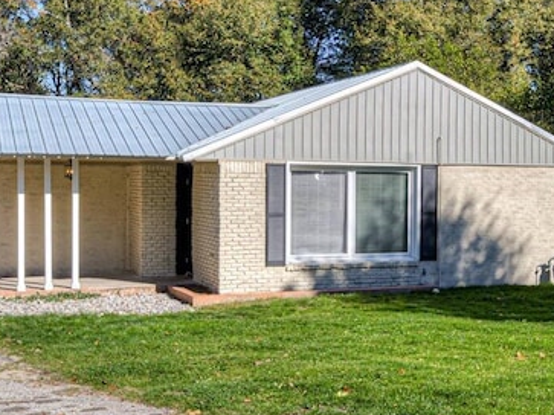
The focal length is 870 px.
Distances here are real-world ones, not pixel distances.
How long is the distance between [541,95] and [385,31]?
6.49 metres

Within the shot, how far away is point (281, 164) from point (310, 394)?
7.09 metres

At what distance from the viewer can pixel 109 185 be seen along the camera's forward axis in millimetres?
17390

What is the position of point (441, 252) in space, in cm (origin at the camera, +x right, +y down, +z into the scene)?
(292, 80, 1521)

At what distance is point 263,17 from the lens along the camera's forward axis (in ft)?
104

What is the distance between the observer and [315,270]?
1446 cm

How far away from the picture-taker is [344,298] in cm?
1384

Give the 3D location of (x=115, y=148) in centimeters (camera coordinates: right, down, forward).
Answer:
(-267, -97, 1465)

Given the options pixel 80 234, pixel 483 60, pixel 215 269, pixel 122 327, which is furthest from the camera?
pixel 483 60

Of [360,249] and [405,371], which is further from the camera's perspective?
[360,249]

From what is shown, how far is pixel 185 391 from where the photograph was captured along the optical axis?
25.9 feet

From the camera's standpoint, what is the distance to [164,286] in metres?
15.2

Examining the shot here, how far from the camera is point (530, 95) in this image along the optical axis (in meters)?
28.9

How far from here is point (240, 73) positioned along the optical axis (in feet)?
101

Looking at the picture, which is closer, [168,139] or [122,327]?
[122,327]

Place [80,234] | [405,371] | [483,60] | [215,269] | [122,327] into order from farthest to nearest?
1. [483,60]
2. [80,234]
3. [215,269]
4. [122,327]
5. [405,371]

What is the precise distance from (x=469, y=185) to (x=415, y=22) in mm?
16748

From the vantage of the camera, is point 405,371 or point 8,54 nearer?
point 405,371

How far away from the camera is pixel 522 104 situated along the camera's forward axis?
28.6 metres

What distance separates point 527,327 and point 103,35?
22.7 meters

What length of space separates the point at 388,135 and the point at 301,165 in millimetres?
1665

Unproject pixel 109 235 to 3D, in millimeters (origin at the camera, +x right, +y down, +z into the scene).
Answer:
(-3290, 558, 17359)

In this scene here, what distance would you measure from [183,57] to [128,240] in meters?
15.6
